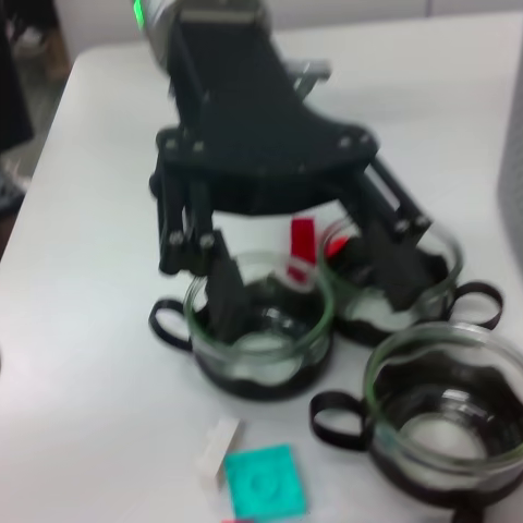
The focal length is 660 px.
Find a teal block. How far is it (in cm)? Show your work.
Position in the image: (264, 482)
Opposite edges: (230, 490), (299, 479)
Apparent size = √((299 - 230)² + (490 - 479)²) = 70 px
True size ≈ 3.1 cm
Depth = focal length × true size / apparent size = 660 × 3.1 / 70 = 29.2 cm
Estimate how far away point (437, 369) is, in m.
0.31
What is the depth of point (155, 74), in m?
0.62
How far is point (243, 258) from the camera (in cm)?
36.1
